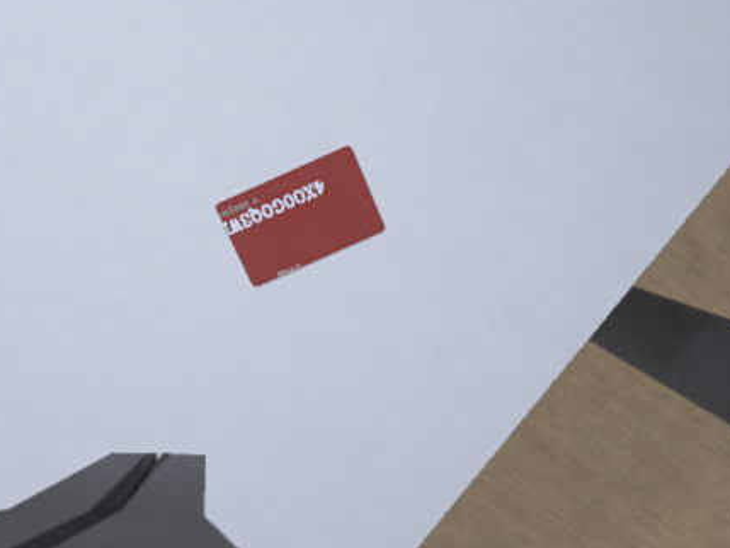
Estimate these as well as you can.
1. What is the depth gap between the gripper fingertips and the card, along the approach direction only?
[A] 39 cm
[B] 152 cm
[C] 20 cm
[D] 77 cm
C
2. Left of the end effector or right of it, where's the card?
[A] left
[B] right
B
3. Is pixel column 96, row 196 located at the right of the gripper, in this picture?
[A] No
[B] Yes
A
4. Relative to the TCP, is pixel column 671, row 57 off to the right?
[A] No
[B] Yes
B
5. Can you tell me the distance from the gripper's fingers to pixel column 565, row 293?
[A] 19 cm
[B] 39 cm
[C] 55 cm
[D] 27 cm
D
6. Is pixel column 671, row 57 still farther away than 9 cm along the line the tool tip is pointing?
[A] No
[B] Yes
B
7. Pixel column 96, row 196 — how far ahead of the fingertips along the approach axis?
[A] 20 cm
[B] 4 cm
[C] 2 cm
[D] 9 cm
A
